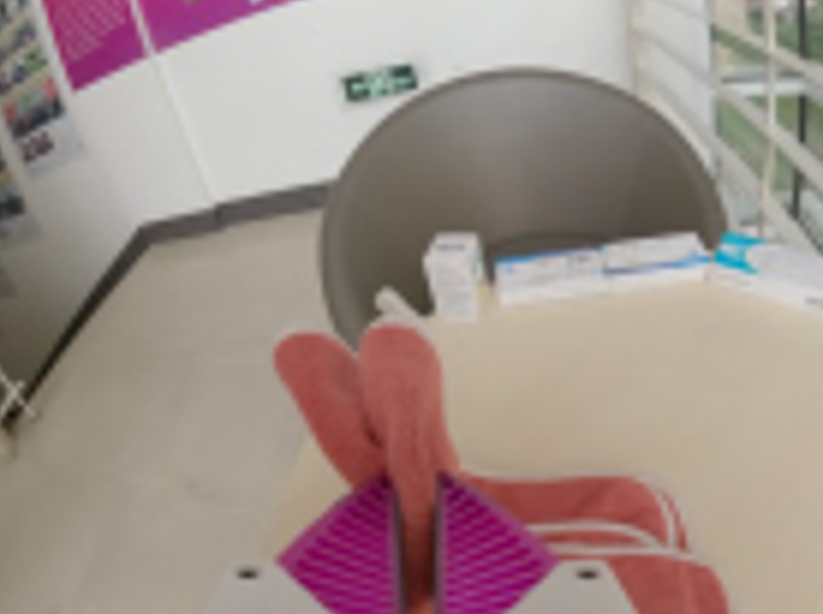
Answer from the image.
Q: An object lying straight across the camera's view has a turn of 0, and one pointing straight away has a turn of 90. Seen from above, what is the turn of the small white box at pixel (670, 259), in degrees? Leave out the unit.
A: 6
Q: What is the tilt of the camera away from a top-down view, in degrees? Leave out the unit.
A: 53
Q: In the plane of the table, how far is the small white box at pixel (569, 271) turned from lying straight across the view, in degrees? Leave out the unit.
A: 8
